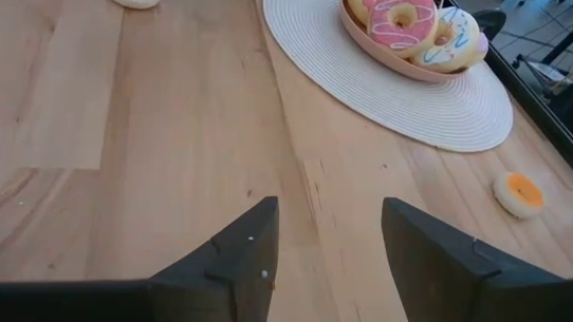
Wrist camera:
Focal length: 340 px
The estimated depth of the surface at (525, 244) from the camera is 30.4 centimeters.
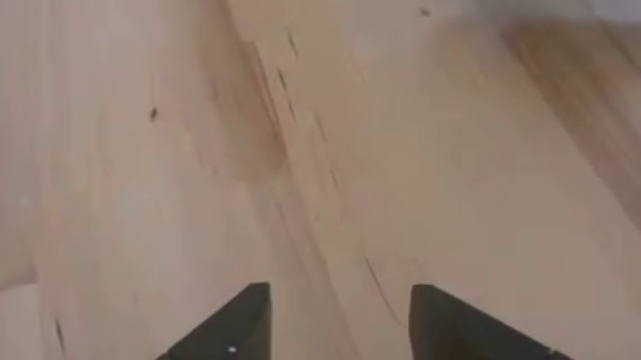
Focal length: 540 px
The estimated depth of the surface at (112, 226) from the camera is 18.4 centimeters.
